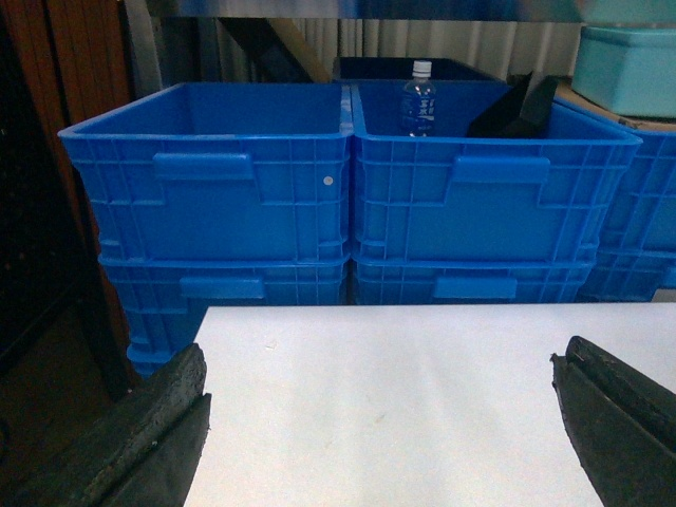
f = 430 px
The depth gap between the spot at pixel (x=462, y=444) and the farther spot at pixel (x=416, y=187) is 4.5 inches.
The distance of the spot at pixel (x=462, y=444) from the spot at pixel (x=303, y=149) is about 12.6 inches.
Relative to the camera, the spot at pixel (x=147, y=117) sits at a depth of 23.7 inches.
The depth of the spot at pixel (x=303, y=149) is 17.5 inches.
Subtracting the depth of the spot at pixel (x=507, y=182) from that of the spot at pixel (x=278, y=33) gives 27.8 inches.
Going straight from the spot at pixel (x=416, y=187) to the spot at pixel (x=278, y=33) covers 36.2 inches.
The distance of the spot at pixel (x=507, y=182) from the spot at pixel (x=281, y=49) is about 37.5 inches.
